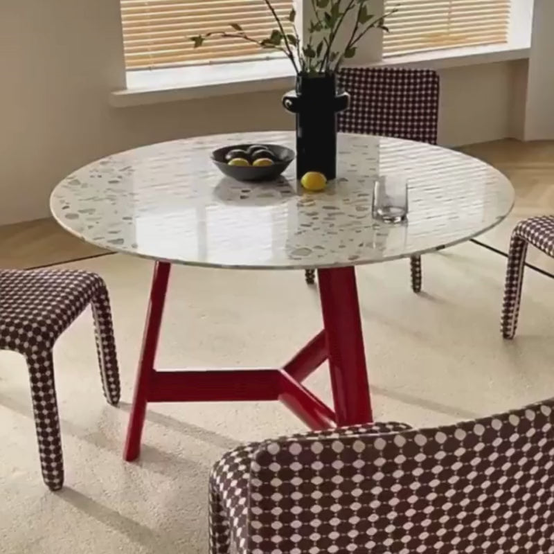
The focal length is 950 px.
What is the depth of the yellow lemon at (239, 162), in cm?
227.7
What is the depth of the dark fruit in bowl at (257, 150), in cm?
238.3
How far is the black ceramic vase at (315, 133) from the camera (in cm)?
223.8
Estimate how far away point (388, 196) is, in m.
2.10
